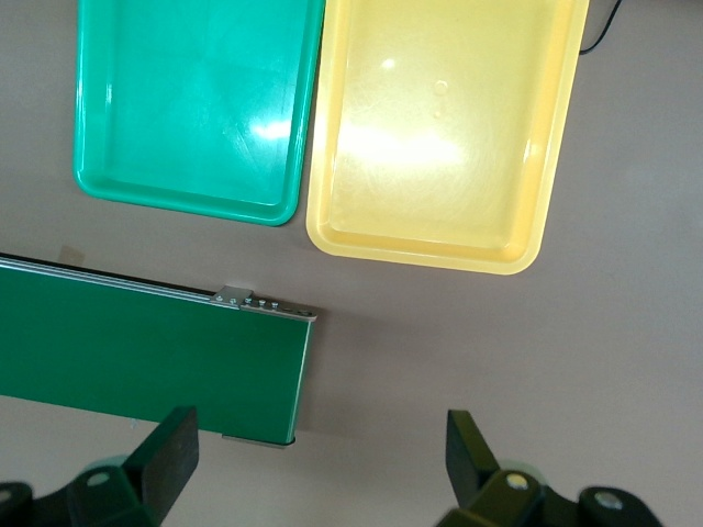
Q: Pixel (364, 20) closer than pixel (313, 488)? Answer in JSON.
A: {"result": true}
Q: How far does the camera sit from pixel (548, 19) (mm)? Answer in JSON.
A: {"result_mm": 454}
Q: How far back from the lens is pixel (532, 111) (mm)? Answer in JSON.
A: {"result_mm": 471}
Q: What's the distance from my viewpoint to pixel (22, 356) (mm)? Answer in JSON.
A: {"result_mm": 462}
Q: How far off is pixel (345, 350) from whoever took this picture (mm)? Answer in JSON.
A: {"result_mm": 531}
Q: What's the distance to pixel (84, 225) from the camera position (mm)? Answer in JSON.
A: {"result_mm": 506}
